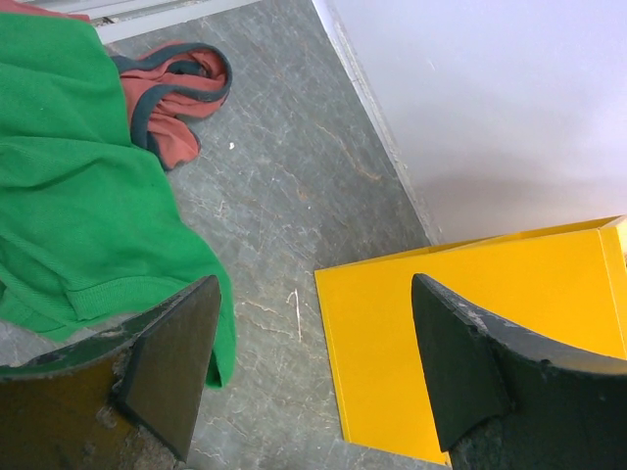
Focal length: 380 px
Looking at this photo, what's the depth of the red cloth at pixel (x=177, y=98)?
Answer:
Roughly 0.391 m
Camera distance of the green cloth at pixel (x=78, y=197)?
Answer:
Roughly 0.290 m
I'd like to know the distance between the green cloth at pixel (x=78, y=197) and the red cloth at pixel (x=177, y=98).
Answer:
Roughly 0.155 m
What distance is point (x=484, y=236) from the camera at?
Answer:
Roughly 0.755 m
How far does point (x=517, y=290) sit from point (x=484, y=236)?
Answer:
Roughly 0.417 m
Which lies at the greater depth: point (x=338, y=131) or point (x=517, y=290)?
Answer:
Point (x=338, y=131)
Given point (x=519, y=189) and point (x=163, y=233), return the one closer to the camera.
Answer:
Point (x=163, y=233)
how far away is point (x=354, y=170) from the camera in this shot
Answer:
Roughly 0.657 m
